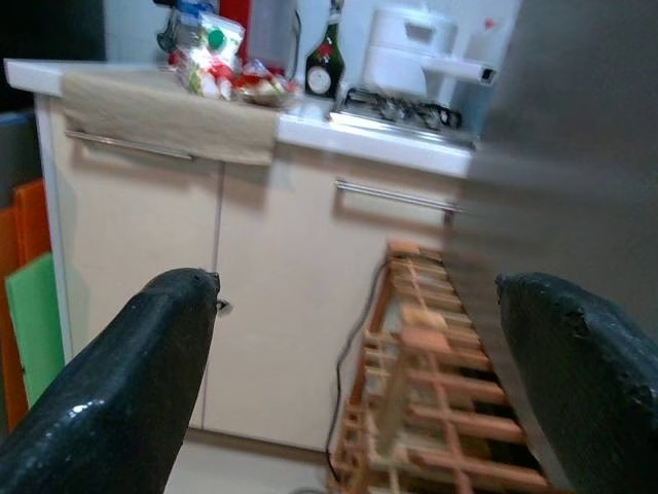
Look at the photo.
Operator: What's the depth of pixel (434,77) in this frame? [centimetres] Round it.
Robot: 88
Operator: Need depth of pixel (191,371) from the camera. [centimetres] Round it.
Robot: 8
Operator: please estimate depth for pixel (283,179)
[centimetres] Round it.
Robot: 68
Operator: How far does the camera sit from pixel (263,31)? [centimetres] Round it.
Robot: 90
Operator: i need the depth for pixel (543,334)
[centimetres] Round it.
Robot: 8
